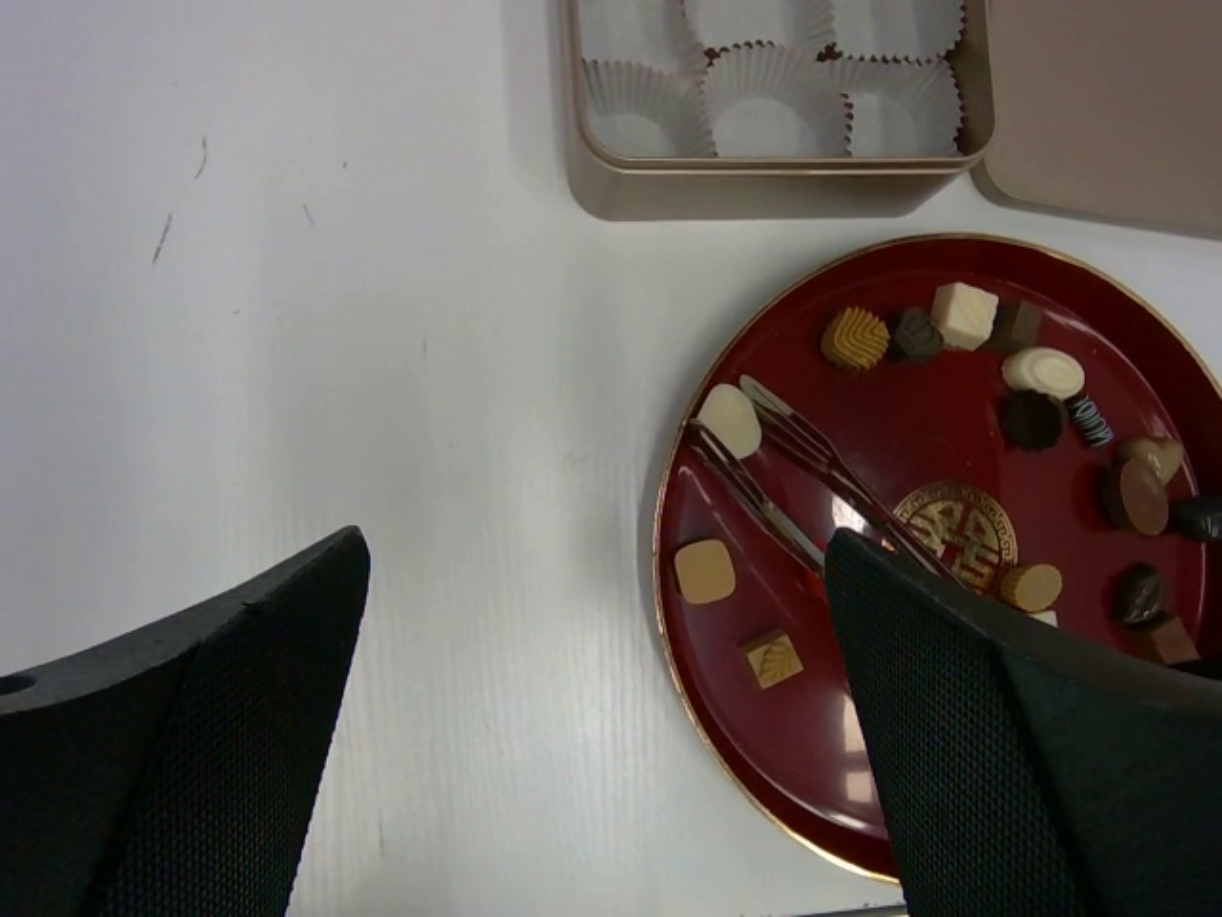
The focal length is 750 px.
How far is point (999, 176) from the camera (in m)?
0.377
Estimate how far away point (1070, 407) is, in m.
0.368
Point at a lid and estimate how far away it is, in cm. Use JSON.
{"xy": [1104, 85], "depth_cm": 38.9}
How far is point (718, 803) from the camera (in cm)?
34.6
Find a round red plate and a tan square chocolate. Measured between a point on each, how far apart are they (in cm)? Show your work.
Round red plate: pixel (909, 428), depth ≈ 36.2 cm
Tan square chocolate: pixel (774, 660), depth ≈ 33.4 cm
Gap in the image plane ≈ 12.7 cm
Depth gap = 36.2 - 33.4 = 2.8 cm
Straight-line distance = sqrt(gap in the image plane^2 + depth gap^2) = sqrt(12.7^2 + 2.8^2) = 13.0 cm
